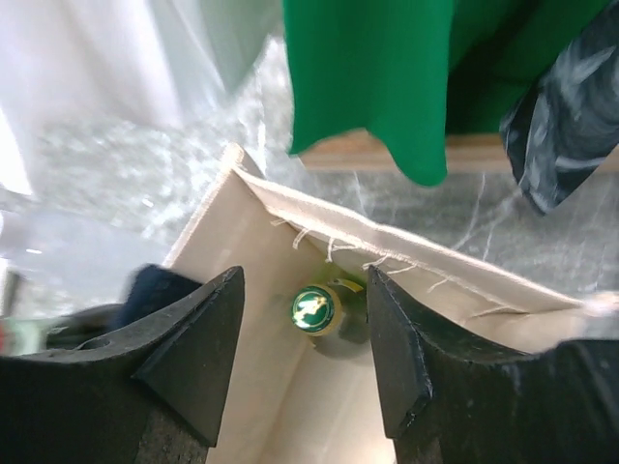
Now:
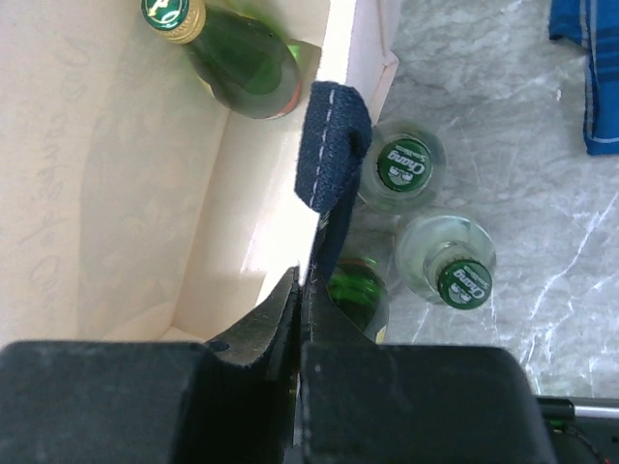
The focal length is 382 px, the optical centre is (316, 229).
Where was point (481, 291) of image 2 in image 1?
out of view
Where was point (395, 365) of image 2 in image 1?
on the gripper
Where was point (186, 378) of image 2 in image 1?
on the gripper
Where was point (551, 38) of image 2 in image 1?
out of view
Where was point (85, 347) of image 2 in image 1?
on the gripper
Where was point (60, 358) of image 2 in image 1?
on the gripper
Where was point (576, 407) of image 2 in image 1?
out of view
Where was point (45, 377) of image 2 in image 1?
on the gripper
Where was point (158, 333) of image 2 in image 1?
out of view
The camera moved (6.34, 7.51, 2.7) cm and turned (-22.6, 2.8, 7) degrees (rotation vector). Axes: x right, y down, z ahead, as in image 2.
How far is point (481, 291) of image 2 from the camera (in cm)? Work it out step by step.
Same point in image 1: out of view, so can't triangulate
Depth by eye ~ 19.4 cm
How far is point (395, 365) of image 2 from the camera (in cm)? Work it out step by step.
Same point in image 1: it moves with the camera, so can't triangulate
Depth by eye ~ 3.2 cm
